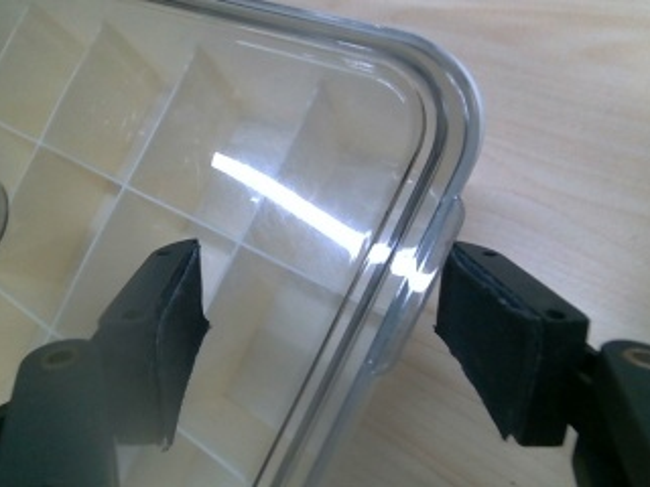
nearer to lens (pixel (301, 382) / pixel (579, 404)) = pixel (579, 404)
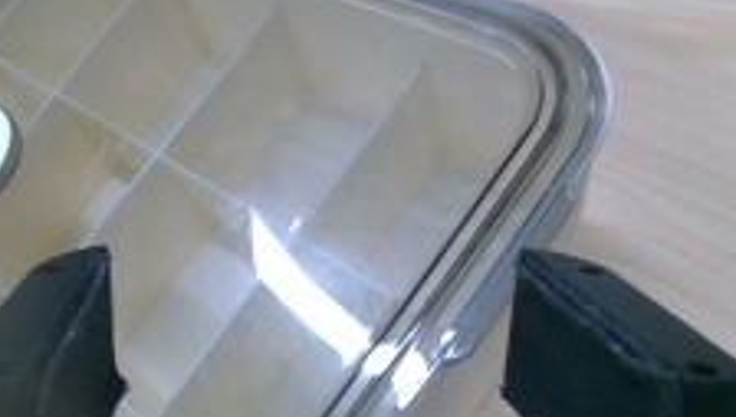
nearer to lens (pixel (428, 316) / pixel (159, 211)) = pixel (428, 316)
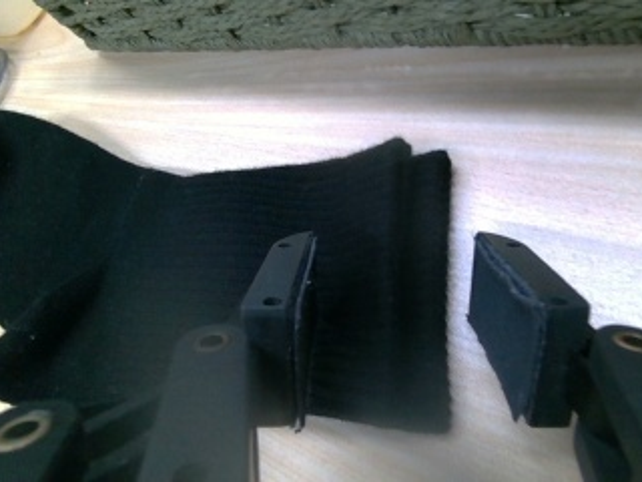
nearer to lens (pixel (386, 284) / pixel (213, 125)) = pixel (386, 284)
